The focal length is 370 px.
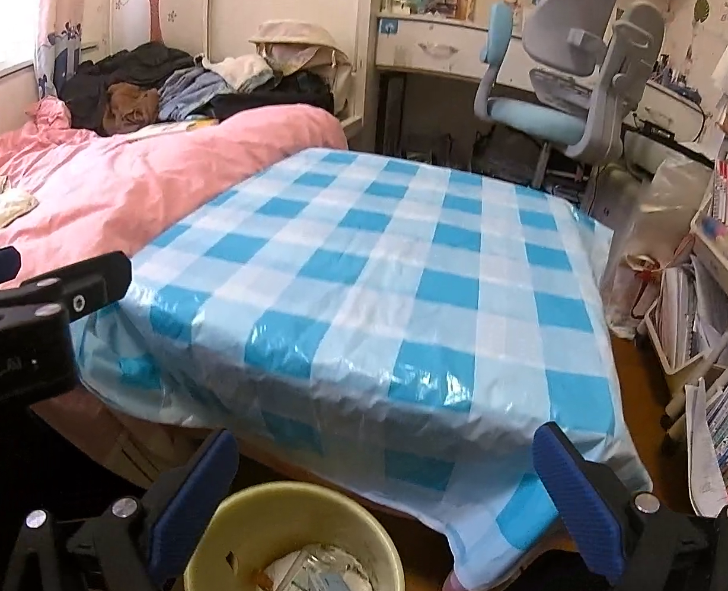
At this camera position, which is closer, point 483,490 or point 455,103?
point 483,490

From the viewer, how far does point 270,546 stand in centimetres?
41.2

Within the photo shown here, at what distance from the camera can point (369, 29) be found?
959mm

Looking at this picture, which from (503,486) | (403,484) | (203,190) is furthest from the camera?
(203,190)

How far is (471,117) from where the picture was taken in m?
1.53

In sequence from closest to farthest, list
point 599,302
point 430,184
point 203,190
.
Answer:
point 599,302 < point 203,190 < point 430,184

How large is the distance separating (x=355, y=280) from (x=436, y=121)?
5.100 feet

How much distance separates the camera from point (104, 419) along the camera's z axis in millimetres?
317

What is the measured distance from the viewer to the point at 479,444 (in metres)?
0.23

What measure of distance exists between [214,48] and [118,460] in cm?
142.3

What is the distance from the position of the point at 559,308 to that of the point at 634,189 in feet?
2.83

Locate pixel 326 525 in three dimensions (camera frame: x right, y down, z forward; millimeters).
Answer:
(-51, 284, 389)

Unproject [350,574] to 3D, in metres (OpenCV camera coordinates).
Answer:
(-0.026, 0.392, 0.406)

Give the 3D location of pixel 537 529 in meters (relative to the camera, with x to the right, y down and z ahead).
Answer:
(0.126, 0.169, 0.204)

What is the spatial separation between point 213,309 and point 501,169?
4.789 ft

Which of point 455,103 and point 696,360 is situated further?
point 455,103

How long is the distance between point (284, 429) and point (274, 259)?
6.44 inches

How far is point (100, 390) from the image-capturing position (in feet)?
0.90

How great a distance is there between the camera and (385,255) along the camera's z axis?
0.37m

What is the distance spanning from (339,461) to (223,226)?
0.29 m

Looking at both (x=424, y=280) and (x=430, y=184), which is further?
(x=430, y=184)

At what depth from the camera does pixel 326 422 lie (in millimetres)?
269

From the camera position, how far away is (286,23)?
0.88 meters
